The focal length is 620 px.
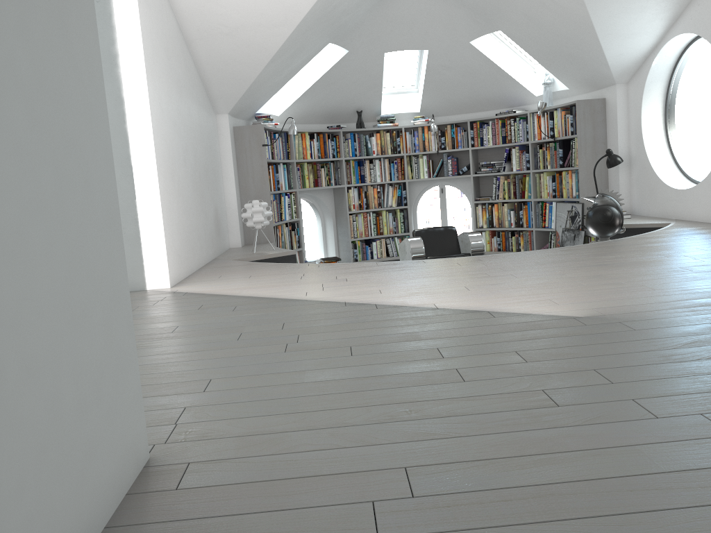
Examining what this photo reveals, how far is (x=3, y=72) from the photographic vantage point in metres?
0.98

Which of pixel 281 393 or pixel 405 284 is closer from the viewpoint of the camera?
pixel 281 393

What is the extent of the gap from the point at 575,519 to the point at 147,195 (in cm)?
371

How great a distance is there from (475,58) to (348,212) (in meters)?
2.66

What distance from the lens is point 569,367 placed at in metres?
1.96

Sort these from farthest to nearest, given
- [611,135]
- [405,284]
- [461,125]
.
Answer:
1. [461,125]
2. [611,135]
3. [405,284]

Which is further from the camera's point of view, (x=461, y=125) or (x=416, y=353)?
(x=461, y=125)

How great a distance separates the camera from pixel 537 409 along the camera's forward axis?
164 cm

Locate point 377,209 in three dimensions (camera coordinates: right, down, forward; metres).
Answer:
(0.32, -0.55, 8.89)

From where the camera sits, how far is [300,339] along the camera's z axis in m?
2.58

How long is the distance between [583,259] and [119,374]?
3.40 meters

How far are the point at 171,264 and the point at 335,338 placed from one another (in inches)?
87.0

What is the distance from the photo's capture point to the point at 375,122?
29.9 feet

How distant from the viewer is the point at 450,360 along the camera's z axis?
6.98ft

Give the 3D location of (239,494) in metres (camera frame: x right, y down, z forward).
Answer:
(-0.25, 0.53, 1.31)

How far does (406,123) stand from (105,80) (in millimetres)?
5655

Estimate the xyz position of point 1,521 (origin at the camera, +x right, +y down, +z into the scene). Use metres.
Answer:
(-0.50, 0.39, 0.87)

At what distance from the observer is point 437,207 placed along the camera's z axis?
3357cm

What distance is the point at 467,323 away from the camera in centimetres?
263

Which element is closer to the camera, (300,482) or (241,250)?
(300,482)

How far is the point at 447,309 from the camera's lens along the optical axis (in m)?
2.92

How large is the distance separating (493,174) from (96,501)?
7895mm

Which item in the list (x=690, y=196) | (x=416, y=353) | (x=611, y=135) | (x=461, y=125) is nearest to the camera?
(x=416, y=353)
